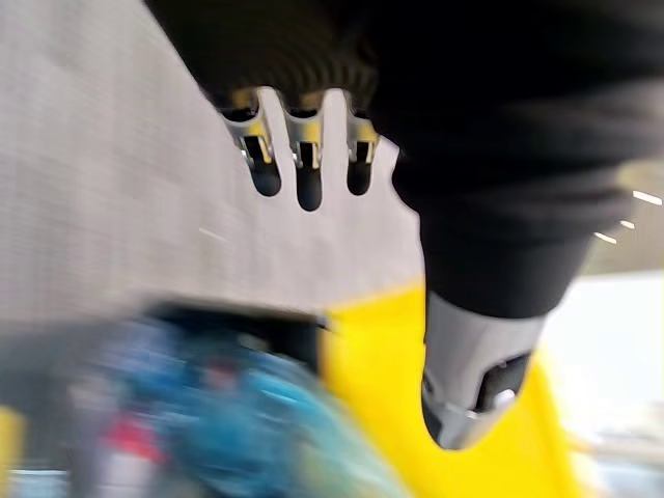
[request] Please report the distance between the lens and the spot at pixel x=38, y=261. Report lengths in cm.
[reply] approximately 47.6 cm
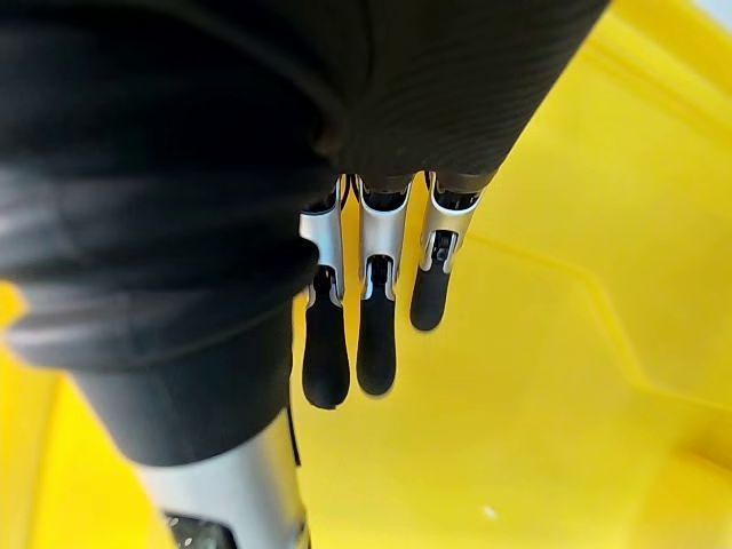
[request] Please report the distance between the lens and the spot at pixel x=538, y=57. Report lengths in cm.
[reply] approximately 5.8 cm
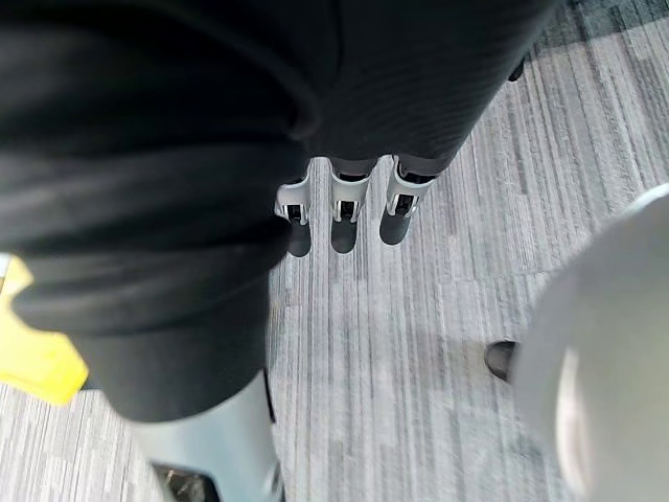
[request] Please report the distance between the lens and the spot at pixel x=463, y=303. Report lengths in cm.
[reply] approximately 56.2 cm
